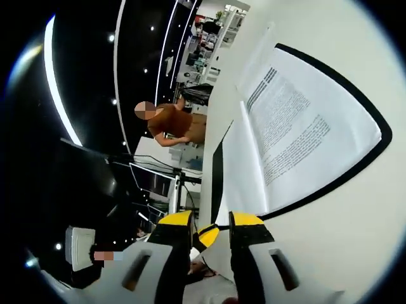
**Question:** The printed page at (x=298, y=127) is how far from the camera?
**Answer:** Approx. 0.149m.

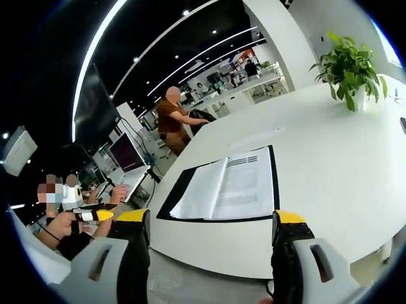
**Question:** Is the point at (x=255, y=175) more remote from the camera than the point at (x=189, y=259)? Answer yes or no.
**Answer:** Yes.

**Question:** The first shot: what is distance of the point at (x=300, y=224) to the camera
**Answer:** Approx. 0.119m.

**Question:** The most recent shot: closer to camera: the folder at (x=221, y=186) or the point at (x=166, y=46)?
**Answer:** The folder at (x=221, y=186).

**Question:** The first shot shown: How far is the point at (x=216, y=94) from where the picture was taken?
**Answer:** Approx. 0.840m.

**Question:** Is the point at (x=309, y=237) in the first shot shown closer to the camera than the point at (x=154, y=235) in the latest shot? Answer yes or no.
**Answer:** Yes.

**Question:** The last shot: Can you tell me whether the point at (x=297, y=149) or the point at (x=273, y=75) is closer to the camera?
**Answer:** The point at (x=297, y=149).

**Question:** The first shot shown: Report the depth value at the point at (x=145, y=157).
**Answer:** Approx. 4.367m.

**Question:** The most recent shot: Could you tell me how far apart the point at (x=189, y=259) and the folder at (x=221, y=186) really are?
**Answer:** Approx. 0.272m.

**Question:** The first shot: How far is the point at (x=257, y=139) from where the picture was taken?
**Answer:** Approx. 0.252m.

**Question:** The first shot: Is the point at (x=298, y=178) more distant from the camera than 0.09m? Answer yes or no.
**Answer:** Yes.

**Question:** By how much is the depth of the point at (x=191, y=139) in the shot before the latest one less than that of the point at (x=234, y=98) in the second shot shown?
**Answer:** 0.886m.

